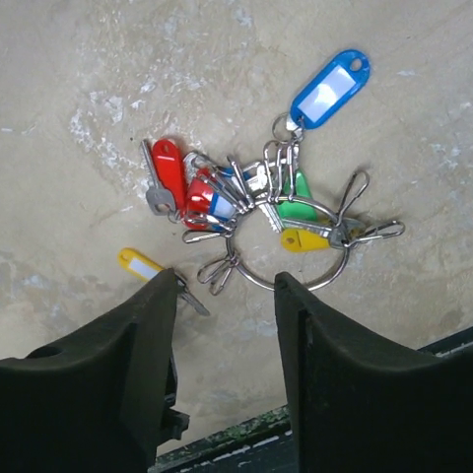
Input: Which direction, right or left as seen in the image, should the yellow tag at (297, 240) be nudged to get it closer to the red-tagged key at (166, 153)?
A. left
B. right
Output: A. left
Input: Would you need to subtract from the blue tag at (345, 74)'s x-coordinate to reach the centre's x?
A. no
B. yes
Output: B. yes
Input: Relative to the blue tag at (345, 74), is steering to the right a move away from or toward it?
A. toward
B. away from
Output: A. toward
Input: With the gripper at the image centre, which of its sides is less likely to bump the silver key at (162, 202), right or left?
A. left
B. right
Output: B. right
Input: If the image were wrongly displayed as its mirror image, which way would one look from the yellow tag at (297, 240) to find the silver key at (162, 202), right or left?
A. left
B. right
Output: B. right
